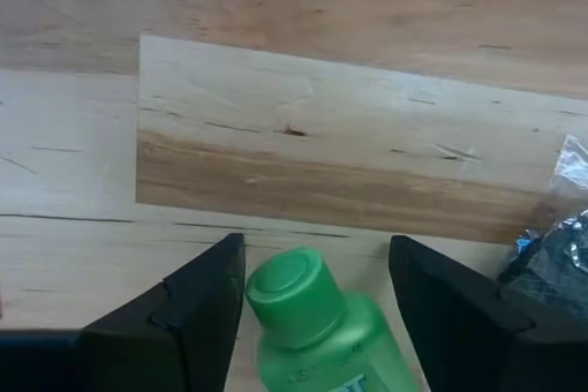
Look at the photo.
The gripper, to aim squarely at the green bottle, must move in the image down.
